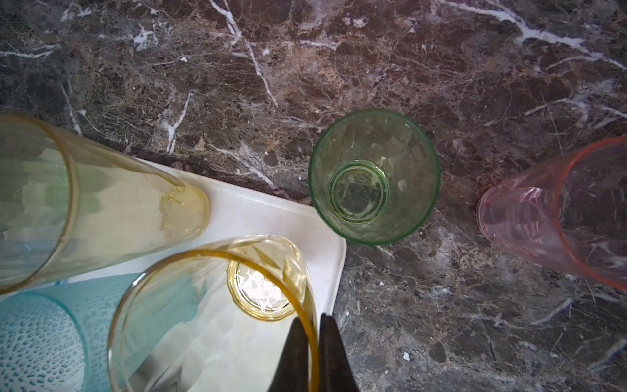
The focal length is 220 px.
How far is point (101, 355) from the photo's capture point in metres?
0.131

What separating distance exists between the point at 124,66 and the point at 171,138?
0.110m

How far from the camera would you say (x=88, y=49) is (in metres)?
0.278

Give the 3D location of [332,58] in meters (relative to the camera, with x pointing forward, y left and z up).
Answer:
(0.246, -0.025, 0.151)

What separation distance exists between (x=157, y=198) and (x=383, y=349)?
237 millimetres

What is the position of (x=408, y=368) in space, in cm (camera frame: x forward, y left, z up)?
(21.4, -9.6, -15.1)

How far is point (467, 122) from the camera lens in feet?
0.743

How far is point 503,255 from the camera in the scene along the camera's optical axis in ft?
0.702

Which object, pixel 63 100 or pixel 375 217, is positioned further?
pixel 63 100

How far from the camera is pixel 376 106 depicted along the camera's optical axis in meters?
0.237

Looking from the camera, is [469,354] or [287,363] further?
[469,354]

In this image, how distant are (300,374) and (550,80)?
332 millimetres

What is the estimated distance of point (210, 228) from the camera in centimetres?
24.1

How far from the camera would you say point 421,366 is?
0.700ft

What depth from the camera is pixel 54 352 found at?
4.84 inches

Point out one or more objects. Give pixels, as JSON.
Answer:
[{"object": "short amber tumbler", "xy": [217, 305]}]

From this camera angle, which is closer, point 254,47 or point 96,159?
point 96,159

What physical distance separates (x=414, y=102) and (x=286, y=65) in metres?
0.147
